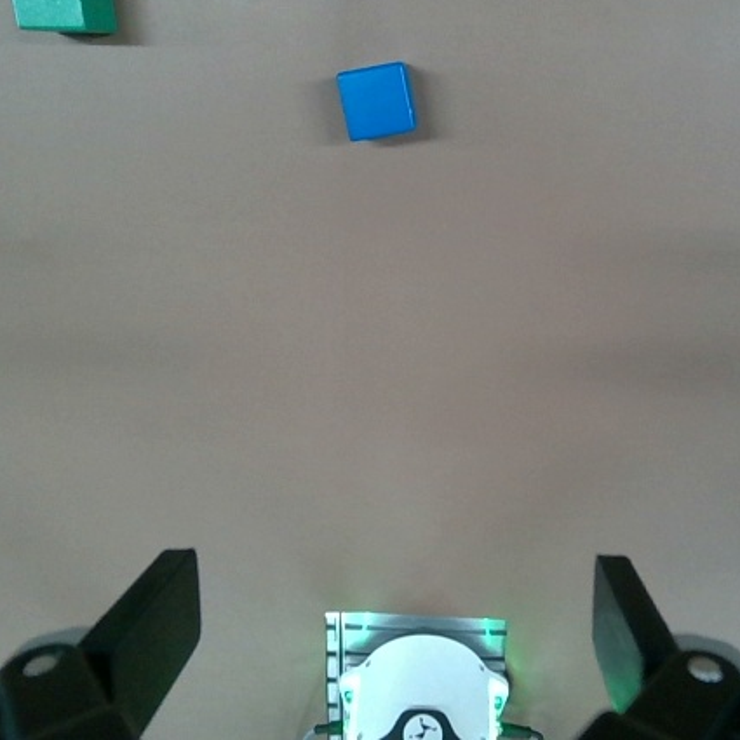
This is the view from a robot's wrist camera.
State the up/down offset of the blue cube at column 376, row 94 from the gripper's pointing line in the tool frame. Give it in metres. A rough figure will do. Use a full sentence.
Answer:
In the gripper frame, the blue cube at column 376, row 94's up/down displacement from the approach line is 0.19 meters up.
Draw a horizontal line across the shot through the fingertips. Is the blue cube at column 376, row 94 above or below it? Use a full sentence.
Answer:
The blue cube at column 376, row 94 appears above the fingertips in the shot.
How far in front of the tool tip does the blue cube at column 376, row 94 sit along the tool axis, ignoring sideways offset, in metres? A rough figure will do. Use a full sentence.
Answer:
The blue cube at column 376, row 94 lies ahead of the gripper tips, along the gripper axis, by 0.36 meters.
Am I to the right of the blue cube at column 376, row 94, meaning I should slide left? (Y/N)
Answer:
Y
